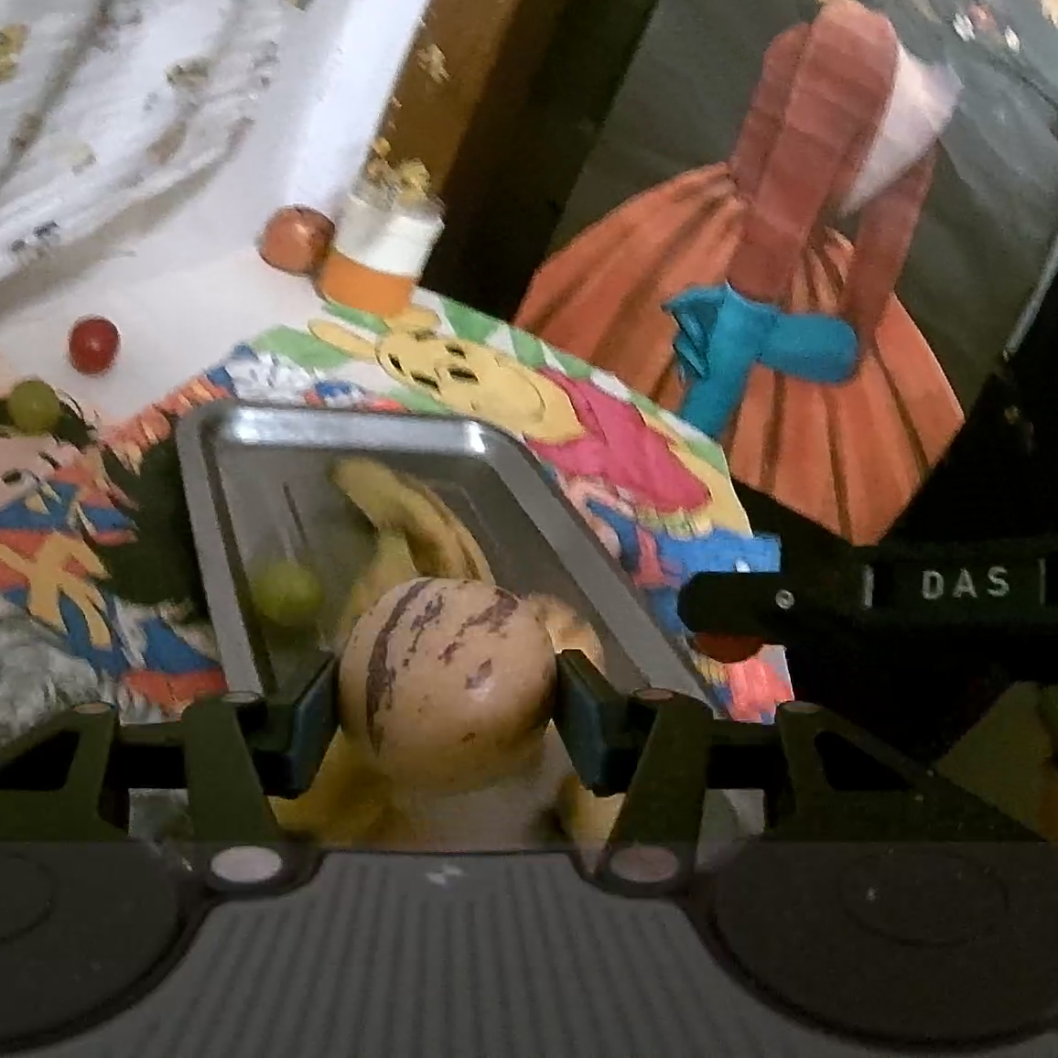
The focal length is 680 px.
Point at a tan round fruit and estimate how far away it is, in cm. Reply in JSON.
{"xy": [447, 675], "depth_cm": 12.3}
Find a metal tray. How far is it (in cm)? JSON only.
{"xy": [264, 498], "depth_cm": 30.8}
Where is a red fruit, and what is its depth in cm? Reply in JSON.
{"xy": [96, 337], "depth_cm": 33.0}
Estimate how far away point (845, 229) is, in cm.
66.6
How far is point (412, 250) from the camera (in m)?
0.526
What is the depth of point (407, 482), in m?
0.308
